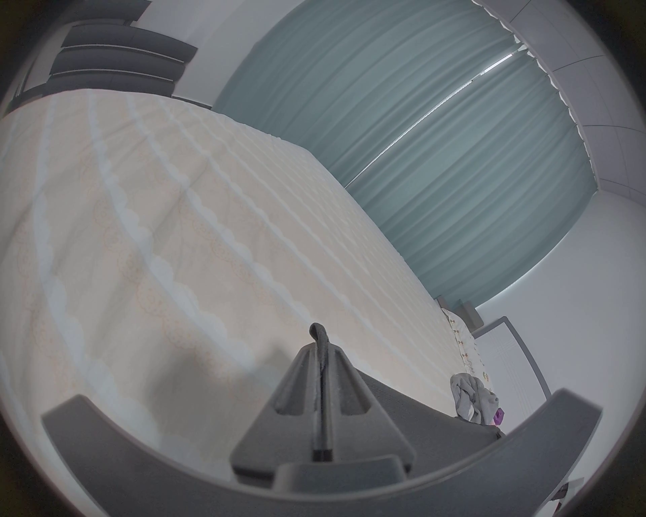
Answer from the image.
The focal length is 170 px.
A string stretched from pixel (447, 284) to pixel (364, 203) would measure 1.14 m.
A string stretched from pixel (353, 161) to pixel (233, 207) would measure 1.36 m.
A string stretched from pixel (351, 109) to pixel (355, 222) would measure 1.21 m.
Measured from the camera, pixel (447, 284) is 1.48 m away.
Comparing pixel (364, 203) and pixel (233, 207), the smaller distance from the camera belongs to pixel (233, 207).
